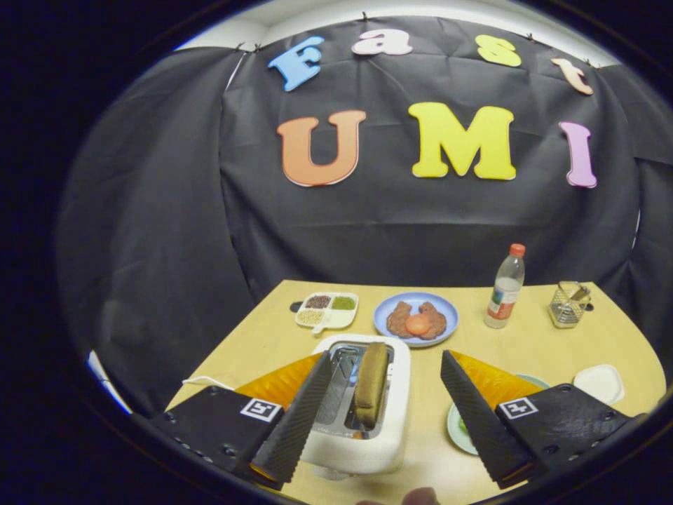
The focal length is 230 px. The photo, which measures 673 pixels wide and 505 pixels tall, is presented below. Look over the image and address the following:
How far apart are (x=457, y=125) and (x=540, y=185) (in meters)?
0.381

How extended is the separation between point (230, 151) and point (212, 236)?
0.374 metres

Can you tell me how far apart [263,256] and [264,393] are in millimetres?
848

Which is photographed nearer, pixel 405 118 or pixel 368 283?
pixel 405 118

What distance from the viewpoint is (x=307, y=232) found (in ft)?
2.694

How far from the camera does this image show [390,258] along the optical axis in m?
0.779

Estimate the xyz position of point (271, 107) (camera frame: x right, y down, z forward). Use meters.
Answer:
(-0.305, -0.648, 0.688)

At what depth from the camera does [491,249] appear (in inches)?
25.65

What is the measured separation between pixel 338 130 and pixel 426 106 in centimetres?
31.6

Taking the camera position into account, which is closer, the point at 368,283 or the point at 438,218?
the point at 438,218

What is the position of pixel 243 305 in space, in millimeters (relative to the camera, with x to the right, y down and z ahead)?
(-417, 254, 902)

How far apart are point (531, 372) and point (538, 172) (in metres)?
0.725

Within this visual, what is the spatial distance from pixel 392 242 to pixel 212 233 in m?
0.675

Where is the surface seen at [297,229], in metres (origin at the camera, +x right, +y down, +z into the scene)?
(-0.146, -0.095, 0.825)

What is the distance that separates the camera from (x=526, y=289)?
53.3 centimetres

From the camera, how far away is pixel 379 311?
0.549 metres

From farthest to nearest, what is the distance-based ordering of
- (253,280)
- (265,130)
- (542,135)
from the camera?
1. (253,280)
2. (265,130)
3. (542,135)

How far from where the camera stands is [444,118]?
0.553 m

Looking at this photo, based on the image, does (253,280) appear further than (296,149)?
Yes

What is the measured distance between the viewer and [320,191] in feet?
2.507

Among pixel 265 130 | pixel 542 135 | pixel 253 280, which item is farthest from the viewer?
pixel 253 280

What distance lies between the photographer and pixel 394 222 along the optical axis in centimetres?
73.5

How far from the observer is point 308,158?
0.732 meters
